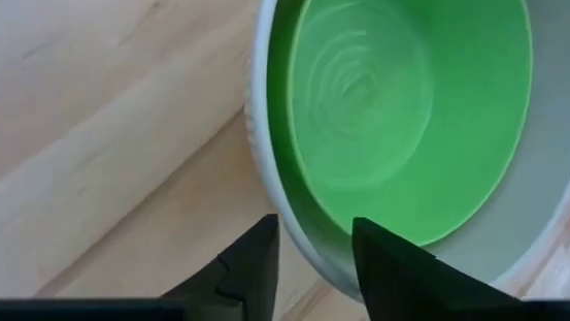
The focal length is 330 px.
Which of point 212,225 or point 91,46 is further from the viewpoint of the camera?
point 212,225

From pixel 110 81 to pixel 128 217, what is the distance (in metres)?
0.054

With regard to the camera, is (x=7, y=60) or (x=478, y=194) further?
(x=478, y=194)

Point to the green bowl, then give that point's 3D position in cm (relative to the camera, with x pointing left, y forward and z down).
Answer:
[406, 96], at (-6.5, 17.8, -3.4)

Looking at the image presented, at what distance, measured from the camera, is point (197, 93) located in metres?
0.143

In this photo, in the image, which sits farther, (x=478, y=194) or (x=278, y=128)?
(x=478, y=194)

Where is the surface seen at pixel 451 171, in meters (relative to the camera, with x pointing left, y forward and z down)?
(-0.083, 0.164, 0.006)

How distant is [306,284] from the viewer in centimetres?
18.3

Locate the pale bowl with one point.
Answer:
(262,168)

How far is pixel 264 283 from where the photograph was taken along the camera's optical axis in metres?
0.076

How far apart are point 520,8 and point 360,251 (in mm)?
128

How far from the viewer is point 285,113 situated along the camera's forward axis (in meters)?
0.099

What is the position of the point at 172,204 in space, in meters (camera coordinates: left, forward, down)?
(0.049, 0.144, 0.019)

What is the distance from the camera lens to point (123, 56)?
129 millimetres

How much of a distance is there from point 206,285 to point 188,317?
2.8 centimetres

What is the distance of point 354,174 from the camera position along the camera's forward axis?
172 millimetres

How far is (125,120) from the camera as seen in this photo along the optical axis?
0.432 ft

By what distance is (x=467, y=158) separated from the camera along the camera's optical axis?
0.163 metres

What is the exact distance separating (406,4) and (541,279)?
0.280 m
